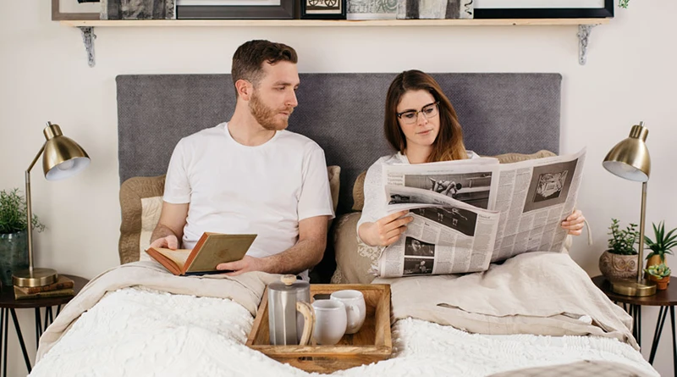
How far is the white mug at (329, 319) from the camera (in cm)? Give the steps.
Opposite edges: (329, 299), (329, 345)
Actual size ≈ 10.5 cm
Apparent size = 345 − 299 = 46 px
Focal length ≈ 650 px
Depth = focal length × actual size / apparent size = 650 × 10.5 / 46 = 148.4 cm
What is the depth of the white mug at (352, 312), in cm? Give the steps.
Opposite edges: (348, 289), (348, 334)
Actual size ≈ 10.9 cm
Apparent size = 334 − 289 = 45 px
Depth = focal length × actual size / apparent size = 650 × 10.9 / 45 = 157.4 cm
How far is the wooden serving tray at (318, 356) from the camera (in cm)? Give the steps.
Opposite edges: (248, 333), (392, 333)
Actual size ≈ 31.0 cm
Apparent size = 392 − 248 = 144 px
Depth = focal length × actual size / apparent size = 650 × 31.0 / 144 = 139.9 cm
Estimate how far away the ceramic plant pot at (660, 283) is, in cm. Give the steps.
Opposite edges: (647, 279), (670, 280)
Actual size ≈ 8.0 cm
Apparent size = √((670 − 647)² + (280 − 279)²) = 23 px
Depth = focal length × actual size / apparent size = 650 × 8.0 / 23 = 226.1 cm
